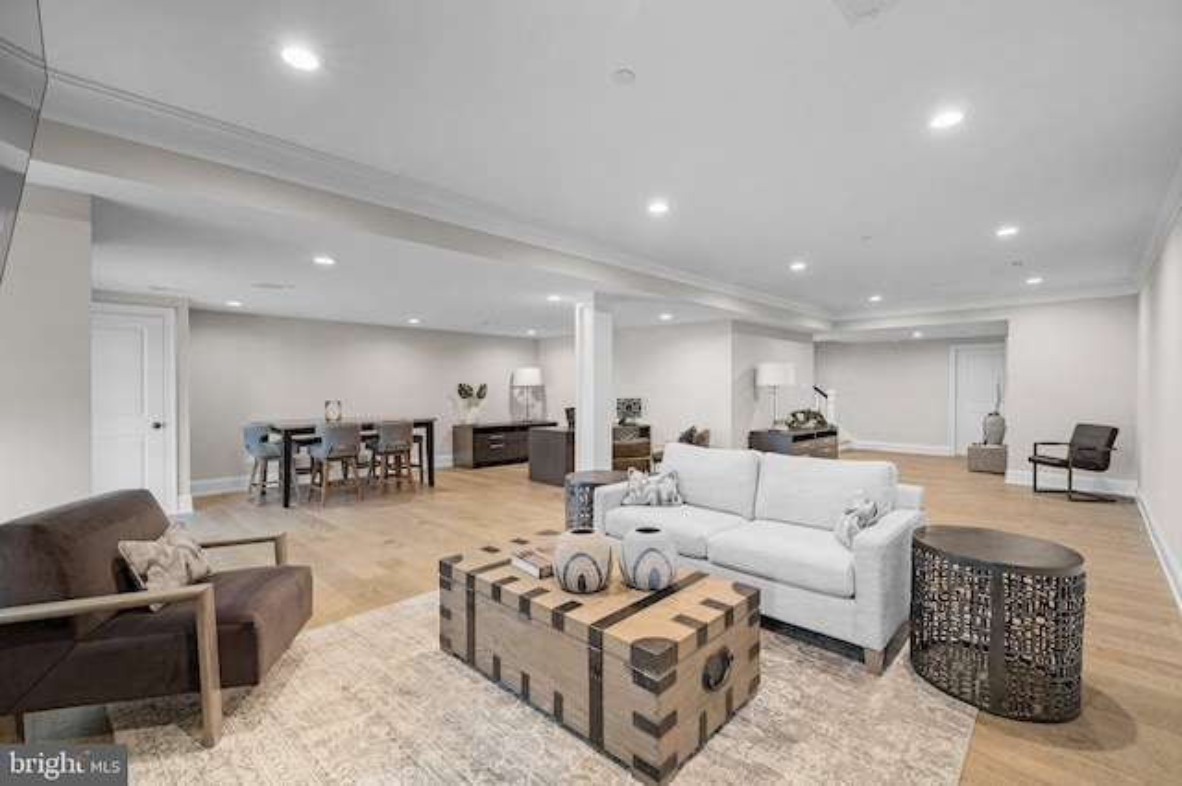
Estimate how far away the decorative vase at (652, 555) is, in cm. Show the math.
Endpoints: (648, 526), (648, 591)
Physical size ≈ 26.3 cm
Apparent size = 591 − 526 = 65 px
Focal length ≈ 530 px
Distance = focal length × physical size / apparent size = 530 × 26.3 / 65 = 214.4 cm
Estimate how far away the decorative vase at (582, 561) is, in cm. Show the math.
Endpoints: (582, 527), (582, 594)
Physical size ≈ 27.0 cm
Apparent size = 594 − 527 = 67 px
Distance = focal length × physical size / apparent size = 530 × 27.0 / 67 = 213.6 cm
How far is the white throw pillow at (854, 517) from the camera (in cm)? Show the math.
Endpoints: (875, 500), (837, 540)
Physical size ≈ 27.4 cm
Apparent size = √((875 − 837)² + (540 − 500)²) = 55 px
Distance = focal length × physical size / apparent size = 530 × 27.4 / 55 = 264.0 cm
